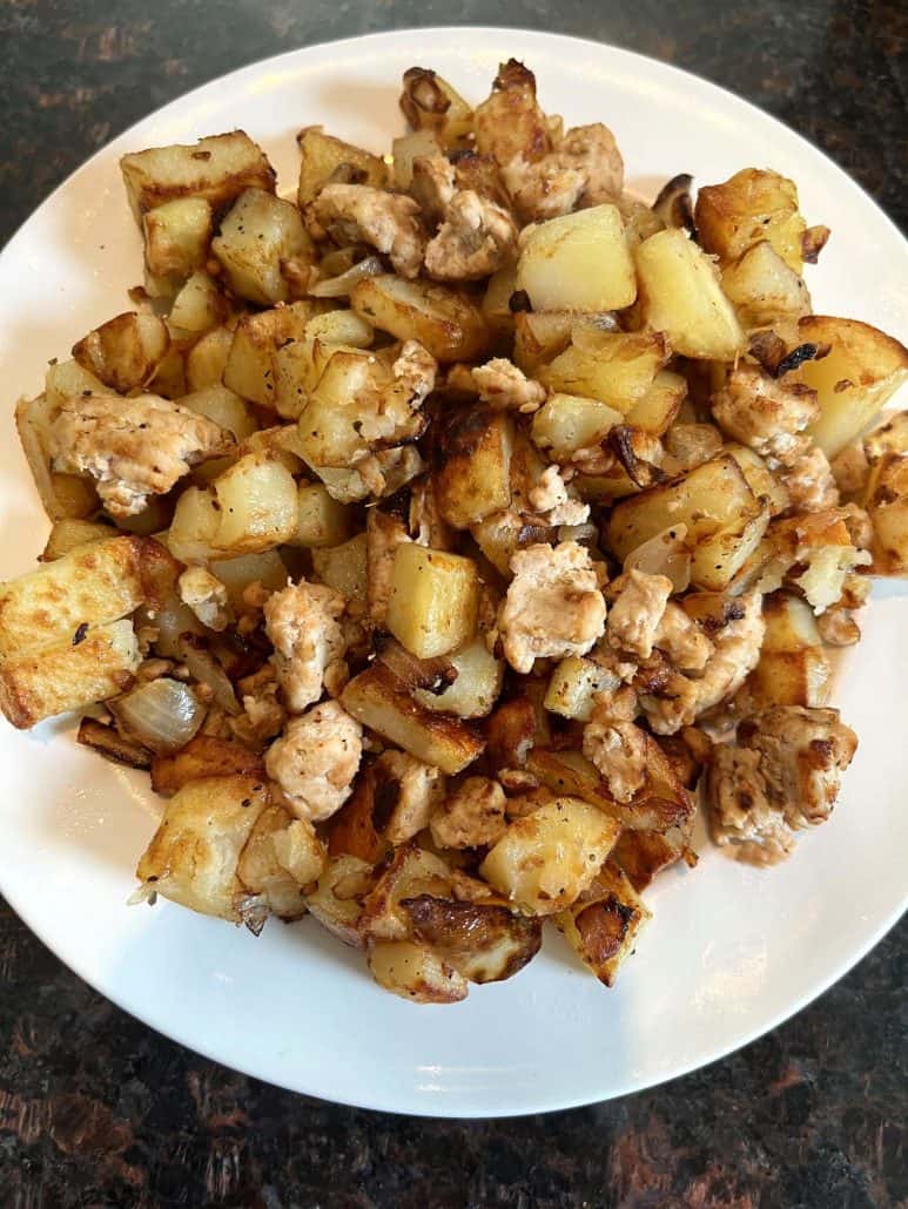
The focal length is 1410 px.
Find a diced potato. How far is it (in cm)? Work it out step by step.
Location: (196, 171)
Edge pixels: (125, 183), (268, 162)
Apparent size = sqrt((268 - 125)**2 + (183 - 162)**2) = 145 px
Physical size ~ 3.9 cm
Distance from the camera = focal length * physical size / apparent size = 1410 * 3.9 / 145 = 37.9 cm
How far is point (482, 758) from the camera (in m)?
0.356
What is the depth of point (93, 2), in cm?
50.1
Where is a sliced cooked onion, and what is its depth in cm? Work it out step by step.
Location: (160, 715)
Edge pixels: (111, 710), (203, 717)
Apparent size = sqrt((203 - 111)**2 + (717 - 710)**2) = 92 px
Physical size ~ 2.3 cm
Distance from the camera = focal length * physical size / apparent size = 1410 * 2.3 / 92 = 35.2 cm
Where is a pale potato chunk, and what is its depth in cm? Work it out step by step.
Location: (551, 855)
Edge pixels: (497, 889), (607, 817)
Apparent size = sqrt((607 - 497)**2 + (889 - 817)**2) = 131 px
Physical size ~ 3.2 cm
Distance from the camera = focal length * physical size / apparent size = 1410 * 3.2 / 131 = 34.4 cm
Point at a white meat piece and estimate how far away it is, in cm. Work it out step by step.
Location: (130, 445)
Edge pixels: (51, 443), (230, 447)
Apparent size = sqrt((230 - 51)**2 + (447 - 443)**2) = 179 px
Physical size ~ 4.5 cm
Distance from the camera = focal length * physical size / apparent size = 1410 * 4.5 / 179 = 35.4 cm
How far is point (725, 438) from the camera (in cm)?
37.3
